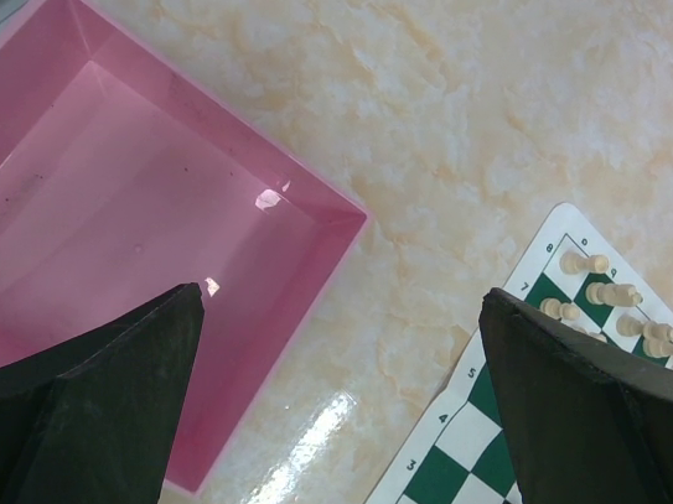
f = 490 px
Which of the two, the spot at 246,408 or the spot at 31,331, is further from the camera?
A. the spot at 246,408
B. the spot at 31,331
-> B
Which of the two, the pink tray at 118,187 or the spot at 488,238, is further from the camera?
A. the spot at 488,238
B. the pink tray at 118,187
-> A
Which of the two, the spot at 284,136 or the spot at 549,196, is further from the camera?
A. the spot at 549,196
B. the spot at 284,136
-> A
